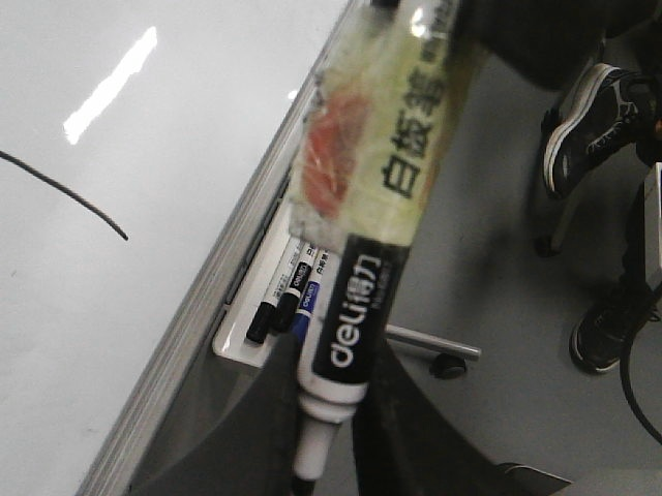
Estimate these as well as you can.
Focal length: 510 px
what's the real distance the surface at (588, 82) to the surface at (170, 352)
Use inches. No need to be exact. Leave out the unit.
Answer:
37
Point to a white tray.
Answer:
(233, 346)
how far is the surface at (462, 344) from the tape-wrapped black-and-white marker located at (403, 155) in real life
Use inches. No need to be exact. Leave out the unit.
Answer:
43
